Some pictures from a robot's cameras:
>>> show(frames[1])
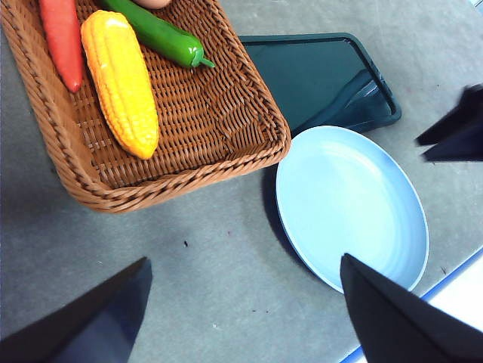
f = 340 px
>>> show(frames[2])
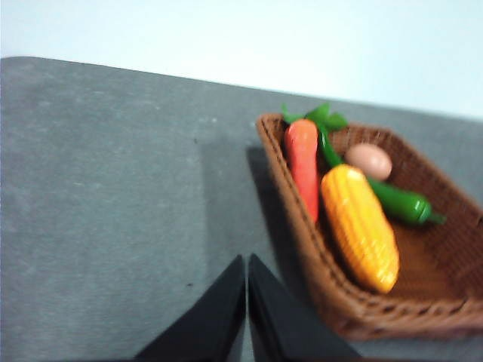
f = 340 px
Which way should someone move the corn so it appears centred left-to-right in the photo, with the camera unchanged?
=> left
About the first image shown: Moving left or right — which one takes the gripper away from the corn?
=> right
